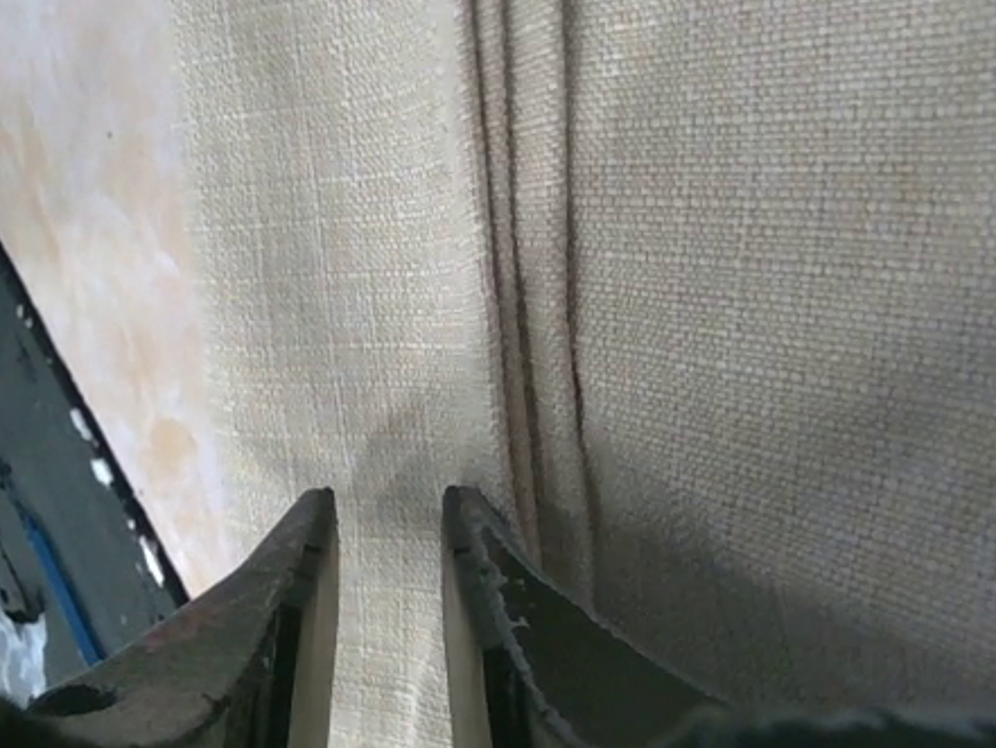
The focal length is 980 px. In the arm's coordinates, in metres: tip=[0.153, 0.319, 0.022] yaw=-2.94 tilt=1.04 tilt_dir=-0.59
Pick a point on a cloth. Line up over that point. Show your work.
Cloth: pixel (780, 166)
Going straight down, the gripper lands at: (409, 505)
Gap right in the picture ≈ 0.055 m
Gap up in the picture ≈ 0.052 m
Picture right, in the arm's axes = (cos(yaw), sin(yaw)) = (cos(-2.94), sin(-2.94)) = (-0.980, -0.200)
Picture up, in the arm's axes = (-sin(yaw), cos(yaw)) = (0.200, -0.980)
Move = gap right × picture right + gap up × picture up = 0.055 × (-0.980, -0.200) + 0.052 × (0.200, -0.980) = (-0.043, -0.062) m
New position = tip + move = (0.153, 0.319) + (-0.043, -0.062) = (0.110, 0.257) m
Distance to move = √((-0.043)² + (-0.062)²) = 0.075 m
Lined up to begin with (within 0.02 m)? 0.075 ≥ 0.02, so no
